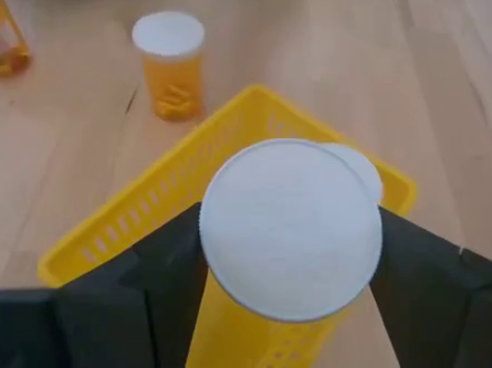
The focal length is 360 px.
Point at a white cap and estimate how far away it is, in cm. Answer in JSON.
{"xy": [167, 31], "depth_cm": 22.6}
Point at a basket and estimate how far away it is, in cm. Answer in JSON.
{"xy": [241, 340], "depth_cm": 20.1}
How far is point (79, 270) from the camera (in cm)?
16.1
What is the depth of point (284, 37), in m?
0.333
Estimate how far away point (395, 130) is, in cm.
28.2
